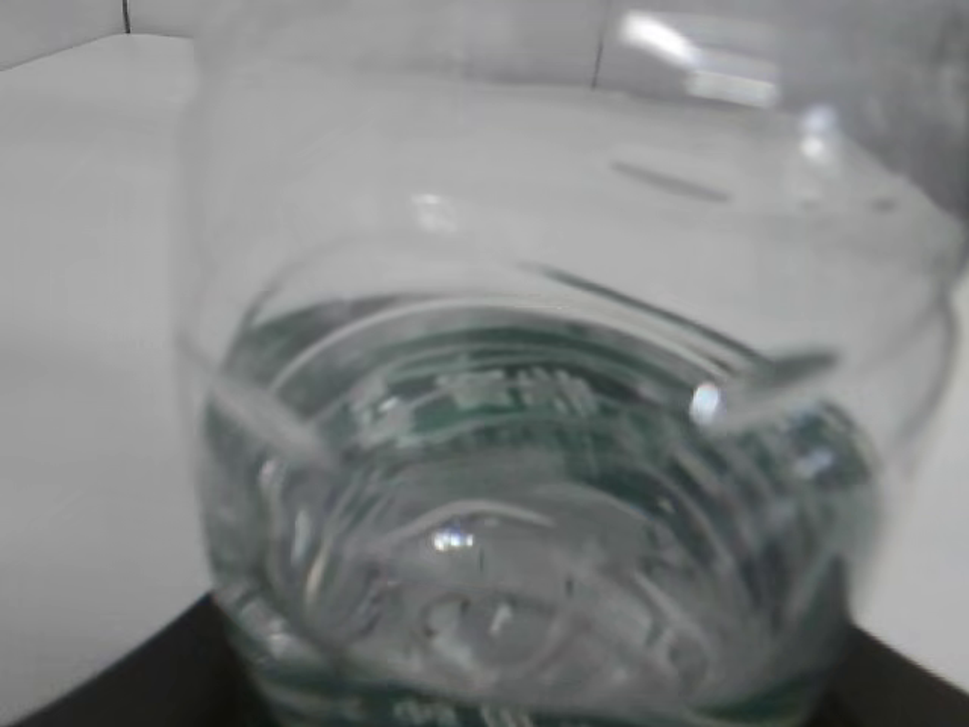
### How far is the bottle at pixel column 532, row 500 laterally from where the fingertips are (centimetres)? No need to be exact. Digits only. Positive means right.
+1

